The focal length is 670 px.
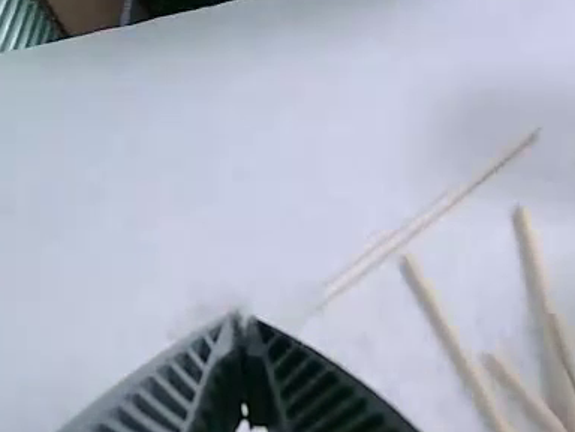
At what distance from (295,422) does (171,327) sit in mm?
212

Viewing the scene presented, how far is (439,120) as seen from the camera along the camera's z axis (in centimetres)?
35.0

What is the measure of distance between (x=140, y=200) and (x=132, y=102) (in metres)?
0.082

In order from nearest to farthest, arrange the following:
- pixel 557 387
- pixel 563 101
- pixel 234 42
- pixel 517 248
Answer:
pixel 557 387
pixel 517 248
pixel 563 101
pixel 234 42

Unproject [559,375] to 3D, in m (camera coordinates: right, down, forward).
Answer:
(0.102, 0.060, 0.257)

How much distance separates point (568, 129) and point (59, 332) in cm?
26.2

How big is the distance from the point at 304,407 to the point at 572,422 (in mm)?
174

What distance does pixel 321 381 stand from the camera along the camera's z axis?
0.371ft

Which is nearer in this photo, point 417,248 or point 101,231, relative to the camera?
point 417,248

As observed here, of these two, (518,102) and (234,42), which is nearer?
(518,102)

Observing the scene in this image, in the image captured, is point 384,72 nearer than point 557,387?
No

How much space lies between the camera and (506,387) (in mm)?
258

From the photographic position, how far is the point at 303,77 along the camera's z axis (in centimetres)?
39.4

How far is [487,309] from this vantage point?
0.280 m

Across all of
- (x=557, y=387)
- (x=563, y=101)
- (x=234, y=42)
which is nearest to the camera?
(x=557, y=387)

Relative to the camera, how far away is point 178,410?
0.344 ft

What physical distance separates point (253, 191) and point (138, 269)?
0.070 metres

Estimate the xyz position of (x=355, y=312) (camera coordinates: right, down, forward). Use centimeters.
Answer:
(2.9, 4.2, 29.2)

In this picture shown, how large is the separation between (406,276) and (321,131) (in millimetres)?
104

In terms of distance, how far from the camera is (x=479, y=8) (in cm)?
39.6

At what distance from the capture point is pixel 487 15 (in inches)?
15.38

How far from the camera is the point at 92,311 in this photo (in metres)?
0.325

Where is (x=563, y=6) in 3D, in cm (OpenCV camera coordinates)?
(15.5, -11.7, 38.0)
